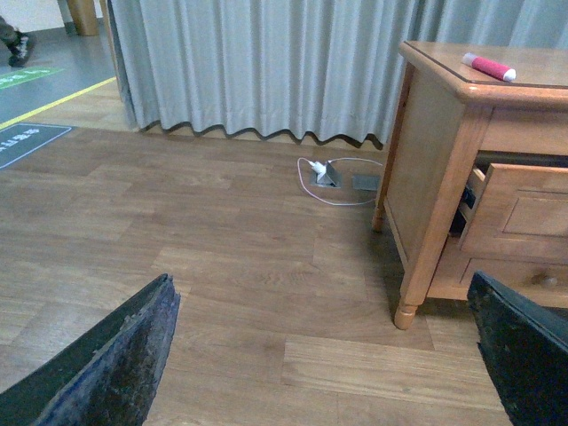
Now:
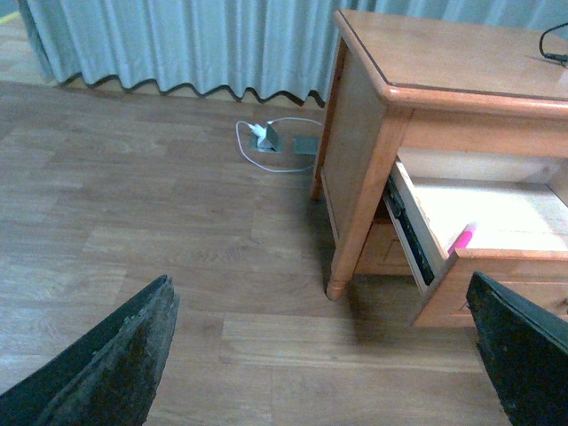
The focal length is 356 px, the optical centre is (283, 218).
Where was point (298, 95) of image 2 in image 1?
[356, 138]
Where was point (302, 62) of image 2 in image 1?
[360, 106]
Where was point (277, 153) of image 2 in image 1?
[337, 188]
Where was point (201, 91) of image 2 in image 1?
[264, 134]
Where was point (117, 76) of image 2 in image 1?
[190, 123]
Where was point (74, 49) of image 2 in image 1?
[155, 99]
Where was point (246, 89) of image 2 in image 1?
[305, 132]
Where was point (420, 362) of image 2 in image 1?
hidden
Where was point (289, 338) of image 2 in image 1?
[355, 365]
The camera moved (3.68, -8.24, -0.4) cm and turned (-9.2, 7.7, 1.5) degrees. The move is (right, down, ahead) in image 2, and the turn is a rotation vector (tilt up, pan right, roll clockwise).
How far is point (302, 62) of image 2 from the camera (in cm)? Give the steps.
Same point in image 1: (360, 106)
Lens distortion: small
With the camera's turn undone = (360, 106) rotated by (9.2, -7.7, -1.5) degrees = (311, 41)
Shift in y = 41 − 62 = -21 px
Pixels from centre = 41 − 218 = -177 px
Depth = (focal length × move down − pixels from centre × move ahead) ÷ shift = (356 × (-8.24) − (-177) × (-0.4)) ÷ (-21) = (-2933.44 − 70.8) ÷ (-21) = -3004.24 ÷ (-21) = 143.1 cm
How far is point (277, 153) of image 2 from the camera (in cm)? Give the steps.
Same point in image 1: (337, 188)
Lens distortion: small
With the camera's turn undone = (337, 188) rotated by (9.2, -7.7, -1.5) degrees = (288, 129)
Shift in y = 129 − 153 = -24 px
Pixels from centre = 129 − 218 = -89 px
Depth = (focal length × move down − pixels from centre × move ahead) ÷ shift = (356 × (-8.24) − (-89) × (-0.4)) ÷ (-24) = (-2933.44 − 35.6) ÷ (-24) = -2969.04 ÷ (-24) = 123.7 cm
